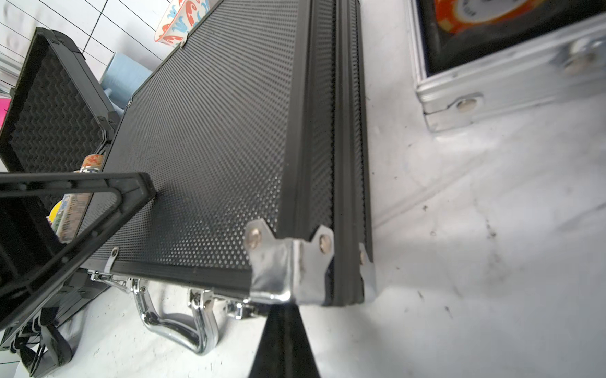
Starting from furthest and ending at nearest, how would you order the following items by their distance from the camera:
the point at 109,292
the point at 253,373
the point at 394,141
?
the point at 109,292 > the point at 394,141 > the point at 253,373

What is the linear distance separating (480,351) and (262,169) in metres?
0.096

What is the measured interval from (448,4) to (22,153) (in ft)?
2.498

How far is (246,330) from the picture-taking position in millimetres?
143

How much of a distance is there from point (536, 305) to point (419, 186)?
52 mm

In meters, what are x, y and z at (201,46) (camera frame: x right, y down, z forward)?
(-0.085, -0.111, 0.183)

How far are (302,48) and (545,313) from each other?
12.2 centimetres

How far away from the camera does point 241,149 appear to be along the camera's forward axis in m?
0.103

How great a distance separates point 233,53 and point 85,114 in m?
0.415

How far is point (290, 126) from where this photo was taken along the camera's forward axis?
86mm

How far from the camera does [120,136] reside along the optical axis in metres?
0.254

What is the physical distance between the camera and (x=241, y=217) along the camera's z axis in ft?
0.294

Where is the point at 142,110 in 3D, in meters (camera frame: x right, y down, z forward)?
(-0.173, -0.079, 0.234)

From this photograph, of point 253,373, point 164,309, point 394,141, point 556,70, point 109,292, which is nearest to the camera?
point 253,373

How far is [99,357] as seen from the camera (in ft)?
0.806

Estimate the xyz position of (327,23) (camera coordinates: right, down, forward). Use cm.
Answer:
(1.2, -7.7, 11.4)

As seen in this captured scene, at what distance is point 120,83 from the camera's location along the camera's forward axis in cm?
42.2

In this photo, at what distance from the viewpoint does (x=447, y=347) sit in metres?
0.089

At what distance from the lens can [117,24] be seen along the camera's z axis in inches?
17.54

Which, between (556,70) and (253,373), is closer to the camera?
(253,373)

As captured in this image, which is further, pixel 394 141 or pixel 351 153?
pixel 394 141

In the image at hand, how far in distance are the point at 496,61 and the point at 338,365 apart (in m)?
0.126
